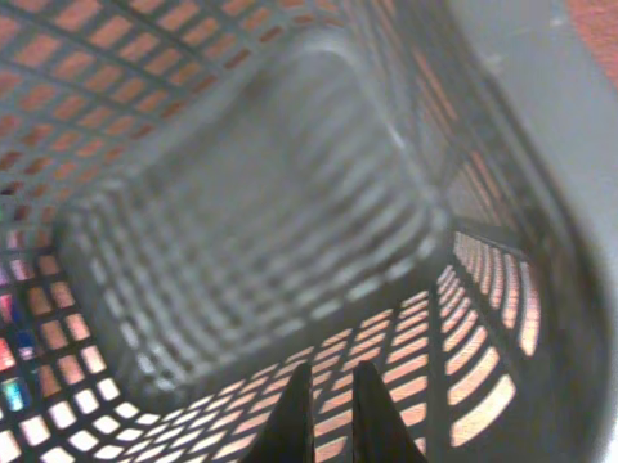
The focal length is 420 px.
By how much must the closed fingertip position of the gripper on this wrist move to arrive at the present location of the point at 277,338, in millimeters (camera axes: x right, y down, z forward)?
(-34, 61, 280)

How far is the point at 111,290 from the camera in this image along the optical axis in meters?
0.43

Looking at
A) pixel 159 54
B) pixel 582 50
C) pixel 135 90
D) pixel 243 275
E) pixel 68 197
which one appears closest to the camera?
pixel 582 50

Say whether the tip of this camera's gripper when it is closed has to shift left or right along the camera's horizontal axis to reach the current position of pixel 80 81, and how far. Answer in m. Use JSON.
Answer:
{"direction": "left", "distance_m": 0.166}

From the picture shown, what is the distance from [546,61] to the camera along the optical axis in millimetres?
71

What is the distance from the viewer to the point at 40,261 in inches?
16.71

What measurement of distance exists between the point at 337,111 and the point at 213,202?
14.1cm

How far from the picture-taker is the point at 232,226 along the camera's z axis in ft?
1.26

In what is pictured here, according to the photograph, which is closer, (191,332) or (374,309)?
(374,309)

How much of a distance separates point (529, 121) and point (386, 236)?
0.27 m

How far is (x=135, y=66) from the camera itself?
314 mm

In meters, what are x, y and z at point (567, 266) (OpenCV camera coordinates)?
(0.053, 0.007, 0.081)

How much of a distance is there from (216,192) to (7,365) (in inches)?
8.80

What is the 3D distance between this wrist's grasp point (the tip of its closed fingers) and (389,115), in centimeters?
26.9

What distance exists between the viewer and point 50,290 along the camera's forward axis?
1.384 ft

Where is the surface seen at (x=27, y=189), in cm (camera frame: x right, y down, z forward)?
(-24.7, -3.7, 38.4)

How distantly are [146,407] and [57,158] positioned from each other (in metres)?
0.24

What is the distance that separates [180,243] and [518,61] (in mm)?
370

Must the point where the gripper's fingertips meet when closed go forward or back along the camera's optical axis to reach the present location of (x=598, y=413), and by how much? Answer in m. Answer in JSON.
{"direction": "back", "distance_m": 0.022}

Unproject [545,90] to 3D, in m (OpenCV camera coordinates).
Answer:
(0.042, -0.025, 0.071)

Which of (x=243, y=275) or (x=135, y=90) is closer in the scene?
(x=135, y=90)

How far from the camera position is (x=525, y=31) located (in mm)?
72

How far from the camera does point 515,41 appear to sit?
73 millimetres

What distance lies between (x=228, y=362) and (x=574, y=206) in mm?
366

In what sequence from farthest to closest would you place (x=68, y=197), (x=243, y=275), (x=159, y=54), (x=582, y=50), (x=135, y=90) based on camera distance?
(x=68, y=197) > (x=243, y=275) > (x=135, y=90) > (x=159, y=54) > (x=582, y=50)

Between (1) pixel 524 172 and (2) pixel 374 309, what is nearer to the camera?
(1) pixel 524 172

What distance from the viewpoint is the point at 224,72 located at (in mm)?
360
